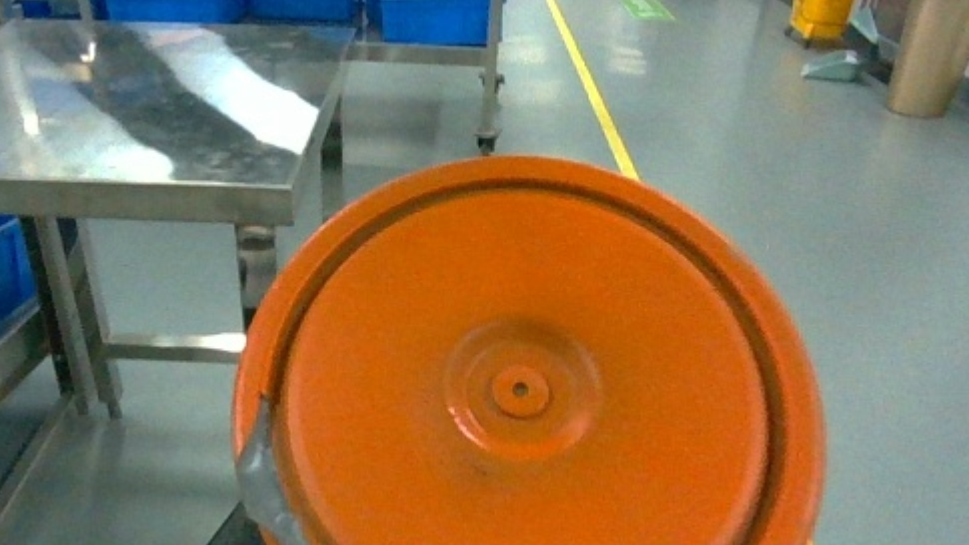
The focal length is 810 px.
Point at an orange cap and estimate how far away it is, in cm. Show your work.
Position in the image: (545, 435)
Edge pixels: (290, 516), (800, 342)
Apparent span = sqrt((800 - 290)^2 + (516 - 342)^2) = 539 px
Actual span ≈ 4.5 cm
Distance = focal length * actual span / apparent span = 810 * 4.5 / 539 = 6.8 cm
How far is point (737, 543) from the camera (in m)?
0.080
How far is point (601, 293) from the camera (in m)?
0.069
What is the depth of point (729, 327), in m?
0.067
